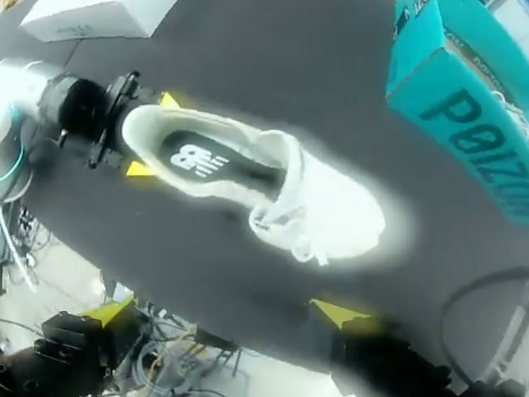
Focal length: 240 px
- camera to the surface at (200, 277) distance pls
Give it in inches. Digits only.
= 11.5
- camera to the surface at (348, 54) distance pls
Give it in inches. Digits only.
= 12.0
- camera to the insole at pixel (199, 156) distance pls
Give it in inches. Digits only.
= 10.0
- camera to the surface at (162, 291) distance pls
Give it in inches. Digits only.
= 11.5
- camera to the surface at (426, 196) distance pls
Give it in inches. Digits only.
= 11.7
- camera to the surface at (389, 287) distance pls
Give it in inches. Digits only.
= 11.6
